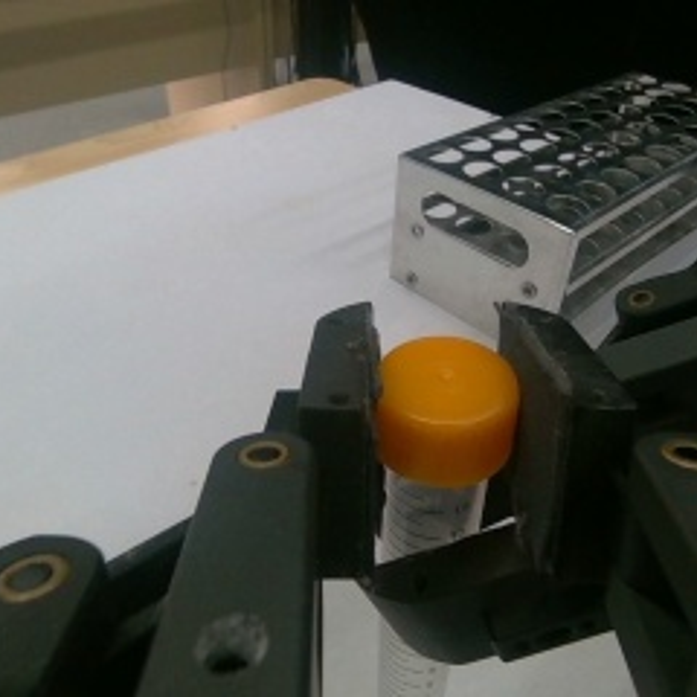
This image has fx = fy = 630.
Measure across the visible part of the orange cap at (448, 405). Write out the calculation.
Real size: about 2.4 cm
Endpoints: (448, 338), (448, 486)
Size in the image = 486 - 338 = 148 px
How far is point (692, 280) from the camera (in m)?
0.13
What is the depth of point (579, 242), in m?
0.28
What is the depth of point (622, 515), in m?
0.07
